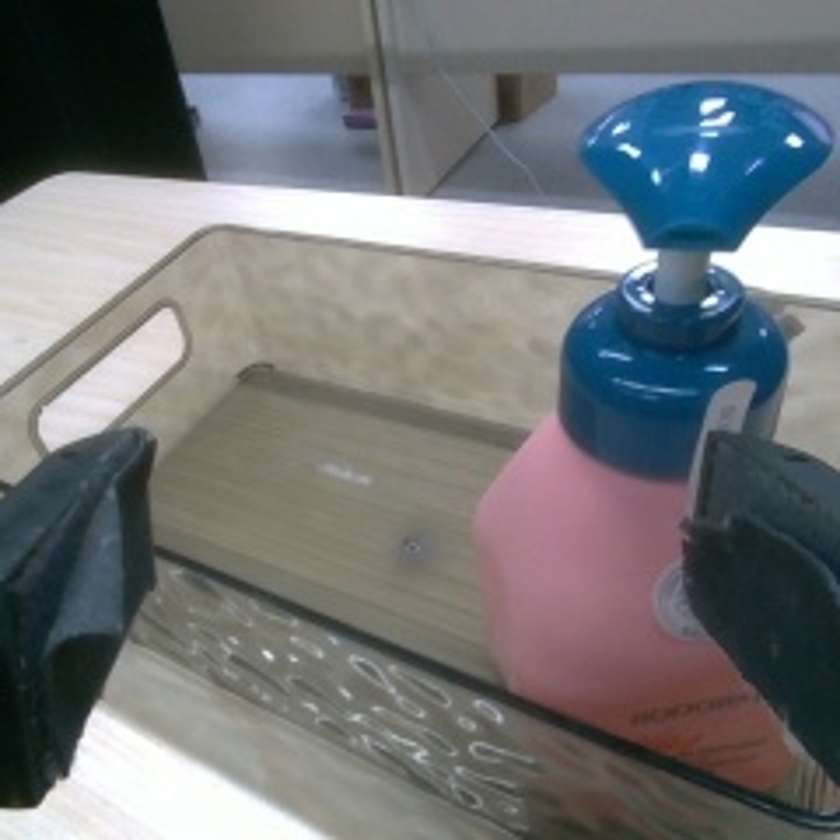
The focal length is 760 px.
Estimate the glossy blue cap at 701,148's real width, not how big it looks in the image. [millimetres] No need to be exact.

approximately 26 millimetres

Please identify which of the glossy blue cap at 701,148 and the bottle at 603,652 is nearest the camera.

the glossy blue cap

